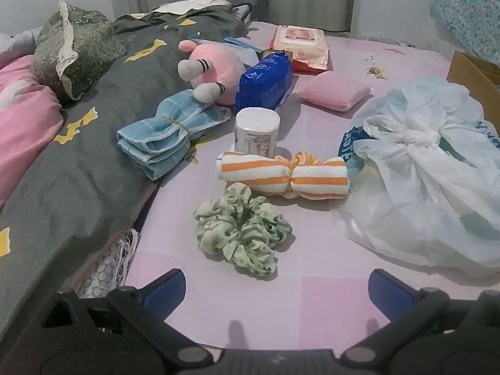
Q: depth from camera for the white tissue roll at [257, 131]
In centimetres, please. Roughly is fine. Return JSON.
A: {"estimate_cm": 27}
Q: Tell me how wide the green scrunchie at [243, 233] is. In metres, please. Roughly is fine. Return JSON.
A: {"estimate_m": 0.08}
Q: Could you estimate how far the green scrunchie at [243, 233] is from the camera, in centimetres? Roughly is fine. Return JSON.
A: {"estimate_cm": 23}
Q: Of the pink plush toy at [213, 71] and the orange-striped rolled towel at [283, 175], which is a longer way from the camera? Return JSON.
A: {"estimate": "pink plush toy"}
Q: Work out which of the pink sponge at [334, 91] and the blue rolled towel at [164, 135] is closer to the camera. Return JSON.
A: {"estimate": "blue rolled towel"}
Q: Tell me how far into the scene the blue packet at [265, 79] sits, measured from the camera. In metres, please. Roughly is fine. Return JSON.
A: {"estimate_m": 0.30}
